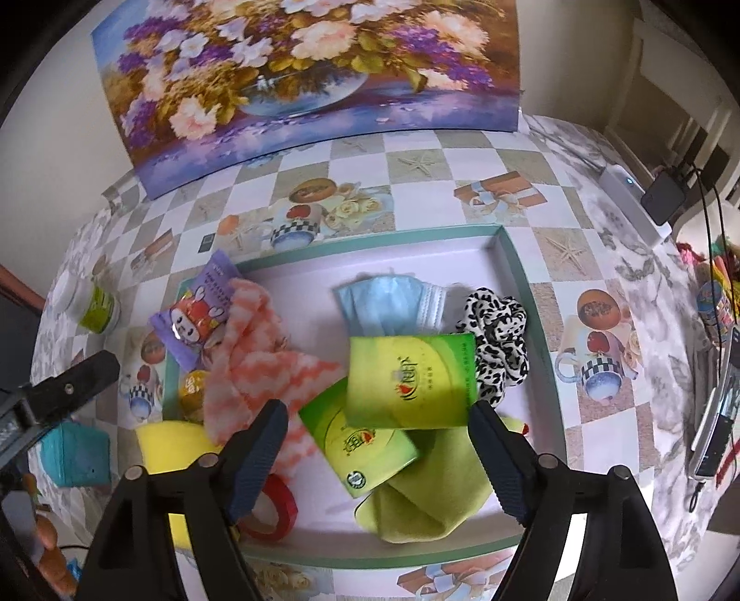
The image puts the hard tape roll at (272, 508) at a depth of 173 mm.
The distance from the camera to the table at (416, 166) exceeds that to the tray at (523, 281) by 86 mm.
Out of the point at (332, 462) and the point at (355, 503), the one further from the camera is the point at (355, 503).
The estimated depth of the point at (333, 455) from the camera is 149 mm.
